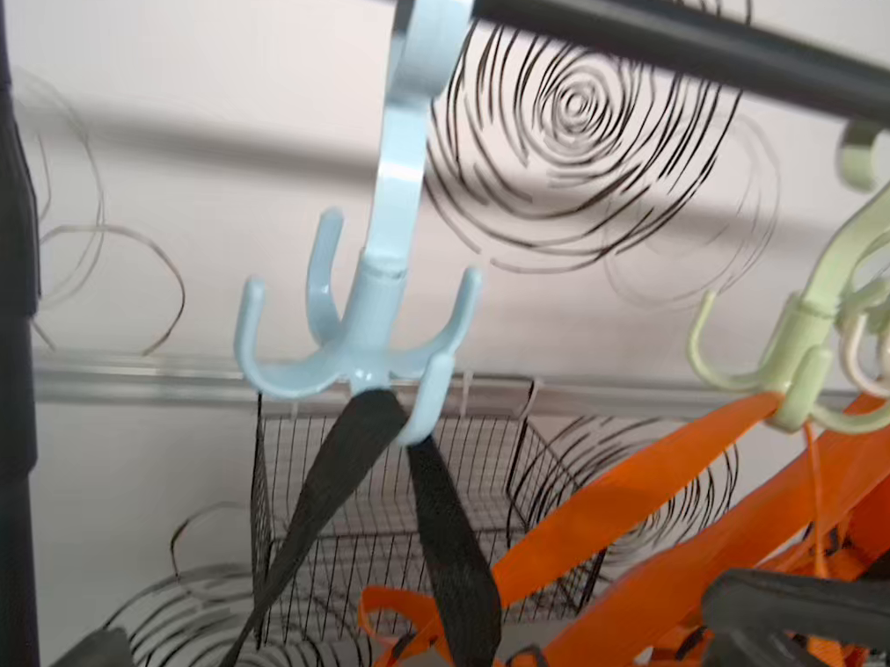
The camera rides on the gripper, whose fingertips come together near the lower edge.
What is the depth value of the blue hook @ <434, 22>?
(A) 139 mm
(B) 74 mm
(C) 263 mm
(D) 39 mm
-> (A) 139 mm
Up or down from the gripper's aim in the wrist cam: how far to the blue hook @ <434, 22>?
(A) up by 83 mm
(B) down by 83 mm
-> (A) up by 83 mm
